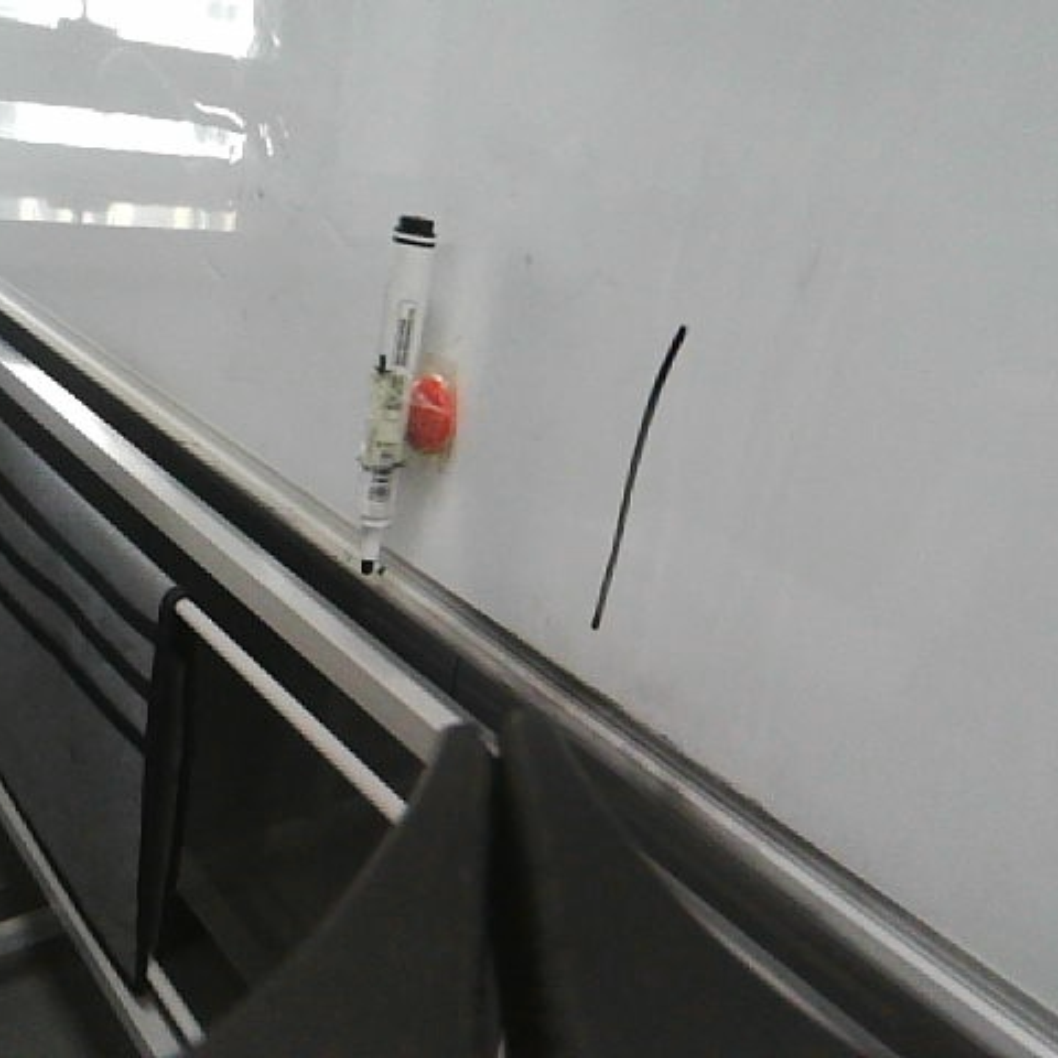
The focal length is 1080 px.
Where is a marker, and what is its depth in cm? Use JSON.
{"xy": [408, 287], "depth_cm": 37.6}
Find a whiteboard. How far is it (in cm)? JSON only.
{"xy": [902, 605], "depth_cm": 27.3}
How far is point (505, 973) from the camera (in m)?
0.095
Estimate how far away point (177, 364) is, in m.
0.565
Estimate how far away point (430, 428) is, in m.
0.396
